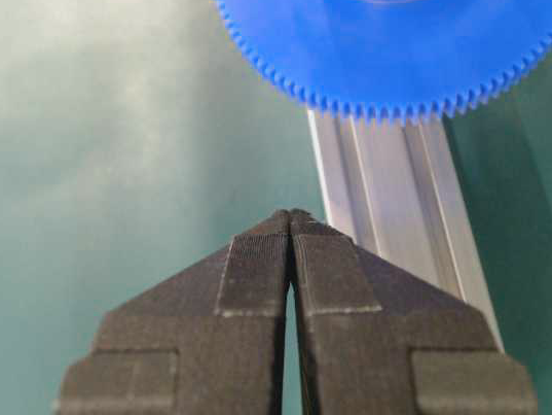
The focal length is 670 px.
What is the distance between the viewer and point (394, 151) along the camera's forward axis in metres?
0.31

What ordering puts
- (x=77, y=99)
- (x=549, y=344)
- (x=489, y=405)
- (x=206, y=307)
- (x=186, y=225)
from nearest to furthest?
(x=489, y=405), (x=206, y=307), (x=549, y=344), (x=186, y=225), (x=77, y=99)

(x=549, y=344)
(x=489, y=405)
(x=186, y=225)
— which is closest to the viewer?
(x=489, y=405)

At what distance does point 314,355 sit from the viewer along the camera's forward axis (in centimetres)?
8.8

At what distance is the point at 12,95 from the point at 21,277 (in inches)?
4.28

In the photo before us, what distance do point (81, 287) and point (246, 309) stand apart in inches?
9.41

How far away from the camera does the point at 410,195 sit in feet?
0.97

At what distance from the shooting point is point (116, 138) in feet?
1.15

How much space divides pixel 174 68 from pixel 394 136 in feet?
0.43

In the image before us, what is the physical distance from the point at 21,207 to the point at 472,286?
0.22 metres

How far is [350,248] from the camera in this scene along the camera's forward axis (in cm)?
12.4

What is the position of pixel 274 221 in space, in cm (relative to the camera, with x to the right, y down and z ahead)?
(0.0, 0.3, 14.3)

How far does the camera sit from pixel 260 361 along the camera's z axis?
86 millimetres

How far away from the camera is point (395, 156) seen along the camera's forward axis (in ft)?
1.00

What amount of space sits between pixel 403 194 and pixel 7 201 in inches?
7.85

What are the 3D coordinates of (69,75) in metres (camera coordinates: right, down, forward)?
(-0.114, -0.073, 0.372)

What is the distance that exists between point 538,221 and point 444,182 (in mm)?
48

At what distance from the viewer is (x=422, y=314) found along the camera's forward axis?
0.09 meters

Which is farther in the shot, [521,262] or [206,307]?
[521,262]

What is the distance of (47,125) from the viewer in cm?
36.0

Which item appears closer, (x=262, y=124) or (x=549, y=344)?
(x=549, y=344)

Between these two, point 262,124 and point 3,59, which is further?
point 3,59

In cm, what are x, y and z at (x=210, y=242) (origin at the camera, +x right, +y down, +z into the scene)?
(-3.1, 1.7, 32.0)
